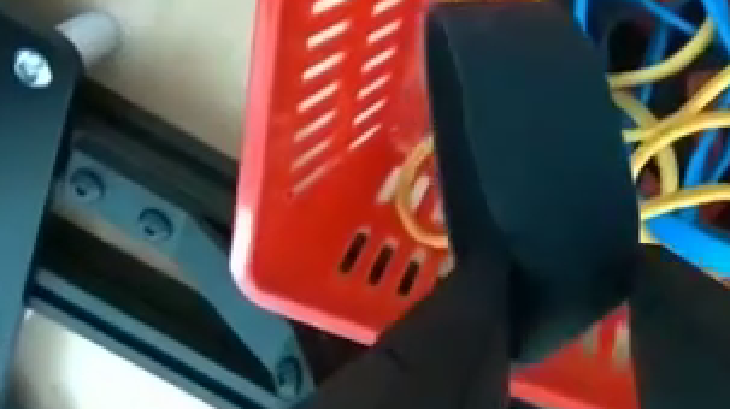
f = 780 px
- How far away does pixel (336, 304) sit from the point where this was shot?
- 17.0 cm.
- what is distance between pixel (124, 188) and pixel (401, 131)
- 7.3 cm.
- What's the depth to pixel (569, 374)?
- 15.9 cm.
